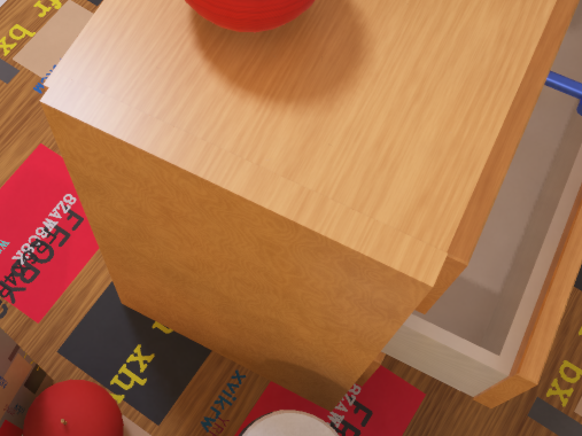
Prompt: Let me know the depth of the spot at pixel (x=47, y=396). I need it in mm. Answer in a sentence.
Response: Looking through the camera, the spot at pixel (x=47, y=396) is about 518 millimetres away.

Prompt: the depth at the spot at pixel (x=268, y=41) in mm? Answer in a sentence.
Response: The range from the camera to the spot at pixel (x=268, y=41) is 350 millimetres.

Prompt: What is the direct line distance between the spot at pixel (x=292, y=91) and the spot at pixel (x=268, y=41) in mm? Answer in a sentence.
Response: distance from the spot at pixel (x=292, y=91) to the spot at pixel (x=268, y=41) is roughly 28 millimetres

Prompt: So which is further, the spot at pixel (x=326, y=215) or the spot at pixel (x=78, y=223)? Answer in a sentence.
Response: Between the spot at pixel (x=326, y=215) and the spot at pixel (x=78, y=223), the one lying at greater depth is the spot at pixel (x=78, y=223).

